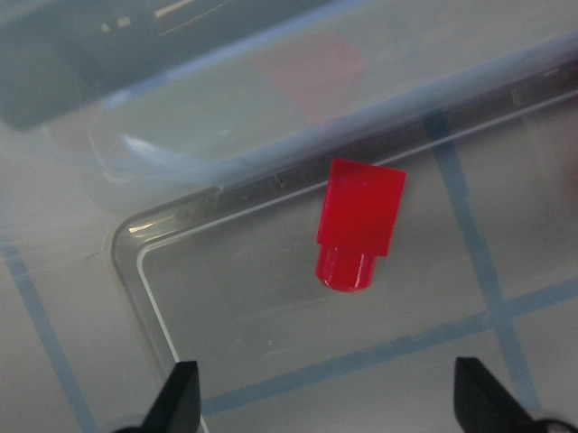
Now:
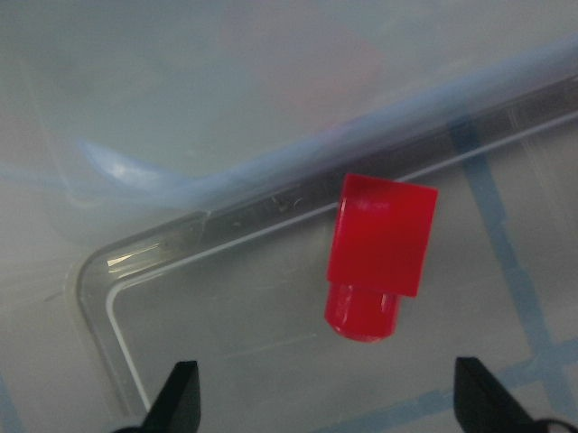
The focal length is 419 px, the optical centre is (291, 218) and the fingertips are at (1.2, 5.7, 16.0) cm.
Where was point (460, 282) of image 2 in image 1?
[428, 246]
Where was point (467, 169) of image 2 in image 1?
[437, 153]
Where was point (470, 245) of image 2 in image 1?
[437, 217]
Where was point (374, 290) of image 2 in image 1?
[355, 251]
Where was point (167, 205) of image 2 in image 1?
[188, 181]
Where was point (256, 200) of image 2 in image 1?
[261, 178]
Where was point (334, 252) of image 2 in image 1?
[323, 221]
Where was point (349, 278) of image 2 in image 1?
[334, 242]
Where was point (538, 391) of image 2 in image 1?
[491, 337]
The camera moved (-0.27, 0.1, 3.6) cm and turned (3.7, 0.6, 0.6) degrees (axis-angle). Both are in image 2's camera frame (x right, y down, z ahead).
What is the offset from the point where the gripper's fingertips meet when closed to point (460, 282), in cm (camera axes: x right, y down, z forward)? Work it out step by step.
Match in image 1: (428, 246)
Lens distortion: small
With the camera's turn undone = (428, 246) rotated by (-3.7, -0.6, -0.6) degrees = (424, 272)
Parallax in x = 424 − 460 = -36 px
Pixels from centre = 424 − 291 = 133 px
Depth = (focal length × move right − pixels from centre × move ahead) ÷ parallax = (419 × (-0.27) − 133 × 3.6) ÷ (-36) = (-113.13 − 478.8) ÷ (-36) = -591.93 ÷ (-36) = 16.4 cm
Right of the camera = (x − centre x) × depth ÷ focal length = (460 − 291) × 16.4 ÷ 419 = 6.6 cm
Down from the camera = (y − centre y) × depth ÷ focal length = (282 − 218) × 16.4 ÷ 419 = 2.5 cm
From the fingertips = (right, down, depth) − fingertips = (6.6, 2.5, 16.4) − (1.2, 5.7, 16.0) = (5.4, -3.2, 0.4) cm
Between the fingers? no
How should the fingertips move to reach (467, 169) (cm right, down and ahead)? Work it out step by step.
Match in image 1: (437, 153)
Lens distortion: small
With the camera's turn undone = (437, 153) rotated by (-3.7, -0.6, -0.6) degrees = (430, 179)
Parallax in x = 430 − 467 = -37 px
Pixels from centre = 430 − 291 = 139 px
Depth = (focal length × move right − pixels from centre × move ahead) ÷ parallax = (419 × (-0.27) − 139 × 3.6) ÷ (-37) = (-113.13 − 500.4) ÷ (-37) = -613.53 ÷ (-37) = 16.6 cm
Right of the camera = (x − centre x) × depth ÷ focal length = (467 − 291) × 16.6 ÷ 419 = 7.0 cm
Down from the camera = (y − centre y) × depth ÷ focal length = (169 − 218) × 16.6 ÷ 419 = -1.9 cm
From the fingertips = (right, down, depth) − fingertips = (7.0, -1.9, 16.6) − (1.2, 5.7, 16.0) = (5.8, -7.6, 0.6) cm
Between the fingers? no
